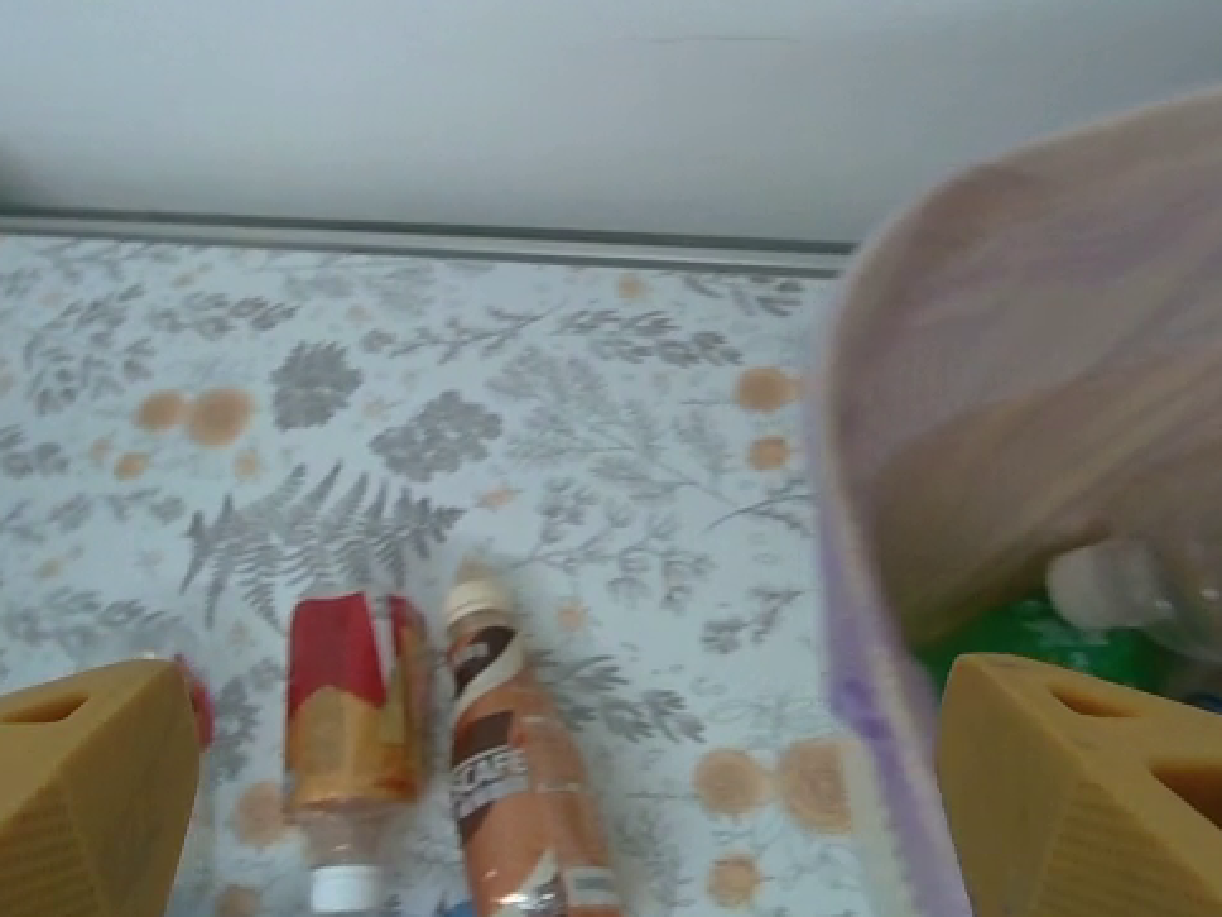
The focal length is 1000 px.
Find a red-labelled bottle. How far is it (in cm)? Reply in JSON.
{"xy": [357, 716], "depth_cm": 42.4}
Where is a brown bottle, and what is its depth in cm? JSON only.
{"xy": [521, 791], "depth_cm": 39.3}
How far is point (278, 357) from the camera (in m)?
0.612
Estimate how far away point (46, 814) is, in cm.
6.9
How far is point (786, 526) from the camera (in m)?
0.497
